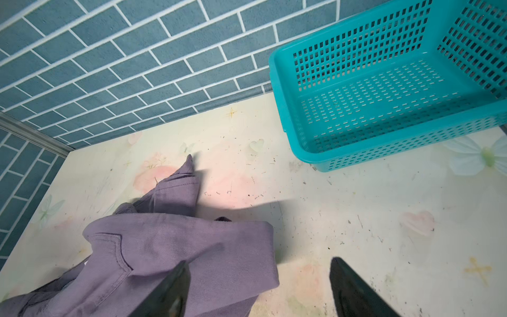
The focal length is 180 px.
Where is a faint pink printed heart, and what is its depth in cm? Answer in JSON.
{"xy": [419, 222], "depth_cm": 24.9}
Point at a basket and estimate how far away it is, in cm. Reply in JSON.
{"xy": [391, 83], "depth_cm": 36.7}
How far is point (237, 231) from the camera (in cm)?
26.0
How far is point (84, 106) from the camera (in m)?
0.525
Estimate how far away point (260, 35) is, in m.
0.378
